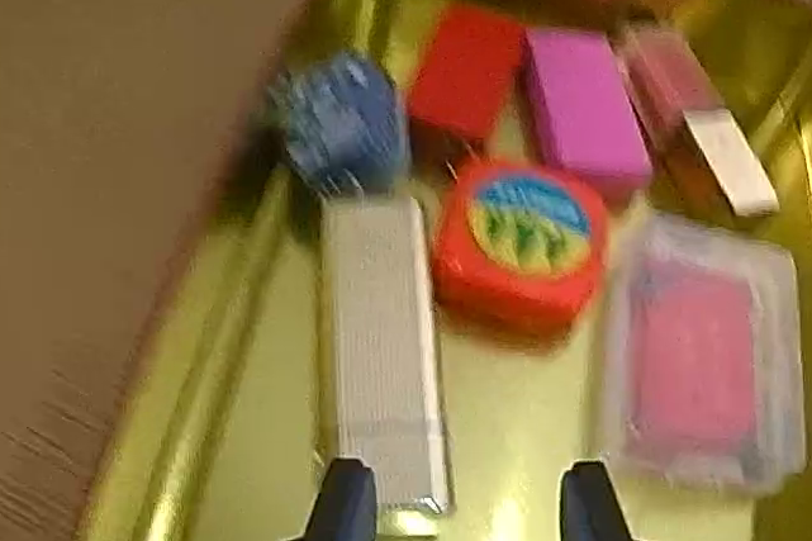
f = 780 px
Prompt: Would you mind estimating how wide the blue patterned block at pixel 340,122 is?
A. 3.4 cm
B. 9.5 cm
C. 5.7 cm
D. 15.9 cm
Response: A.

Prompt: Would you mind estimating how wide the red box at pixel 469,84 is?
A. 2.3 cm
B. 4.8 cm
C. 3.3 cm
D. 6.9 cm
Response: C.

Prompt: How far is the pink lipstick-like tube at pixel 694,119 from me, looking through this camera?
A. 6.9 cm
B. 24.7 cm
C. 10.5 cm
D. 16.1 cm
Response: B.

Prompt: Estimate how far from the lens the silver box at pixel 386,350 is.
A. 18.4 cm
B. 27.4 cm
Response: A.

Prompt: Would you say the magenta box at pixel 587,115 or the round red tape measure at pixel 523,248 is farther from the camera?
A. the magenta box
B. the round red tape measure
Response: A.

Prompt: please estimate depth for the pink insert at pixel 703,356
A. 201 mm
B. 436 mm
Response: A.

